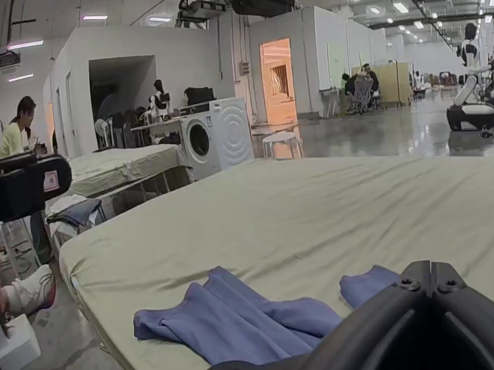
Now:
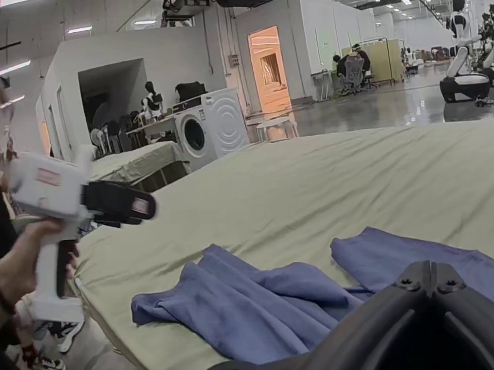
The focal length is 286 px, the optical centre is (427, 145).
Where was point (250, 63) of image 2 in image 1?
[259, 72]
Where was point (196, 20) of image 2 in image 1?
[210, 24]
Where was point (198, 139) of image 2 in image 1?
[203, 144]
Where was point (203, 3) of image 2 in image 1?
[218, 8]
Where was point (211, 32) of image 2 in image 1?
[224, 38]
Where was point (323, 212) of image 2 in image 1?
[331, 244]
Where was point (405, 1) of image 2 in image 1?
[417, 24]
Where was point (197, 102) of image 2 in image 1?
[205, 108]
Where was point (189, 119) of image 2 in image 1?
[195, 124]
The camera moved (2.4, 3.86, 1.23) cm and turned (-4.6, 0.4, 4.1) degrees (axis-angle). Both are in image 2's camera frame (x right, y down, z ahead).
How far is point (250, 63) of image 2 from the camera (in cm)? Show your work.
Same point in image 1: (259, 72)
Lens distortion: too large to triangulate
Depth ≈ 675.5 cm
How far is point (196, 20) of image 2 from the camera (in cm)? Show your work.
Same point in image 1: (210, 24)
Lens distortion: too large to triangulate
Depth ≈ 555.0 cm
